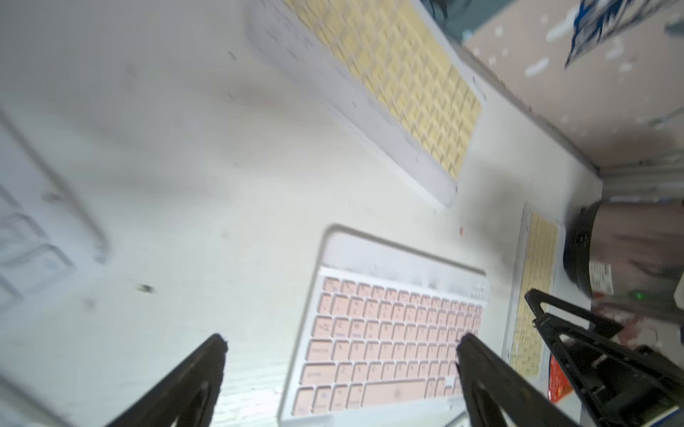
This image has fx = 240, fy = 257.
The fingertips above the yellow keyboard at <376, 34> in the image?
No.
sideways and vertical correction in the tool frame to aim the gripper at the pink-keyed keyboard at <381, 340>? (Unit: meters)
Go 0.038 m right and 0.117 m down.
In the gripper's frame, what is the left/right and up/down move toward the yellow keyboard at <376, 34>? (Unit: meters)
The gripper should go 0.032 m right and 0.121 m up.
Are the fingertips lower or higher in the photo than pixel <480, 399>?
In the photo, the fingertips appear higher than pixel <480, 399>.
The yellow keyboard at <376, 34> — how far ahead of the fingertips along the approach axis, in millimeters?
Close to 193 mm.
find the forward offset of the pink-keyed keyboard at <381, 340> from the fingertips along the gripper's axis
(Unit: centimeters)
8.6 cm along the approach axis.
